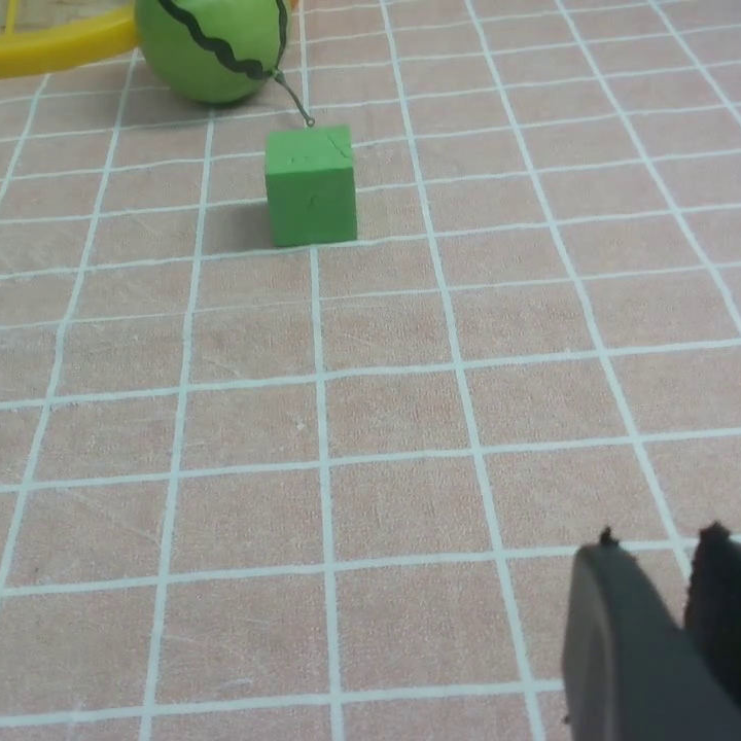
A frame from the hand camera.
- Before I do anything, I need to know how wide the green cube is. In meters, please. Number only.
= 0.035
- What's the depth to the green cube? In meters, please. Number only.
= 0.365
- Say the depth of the green ball. In meters, please. Number only.
= 0.439
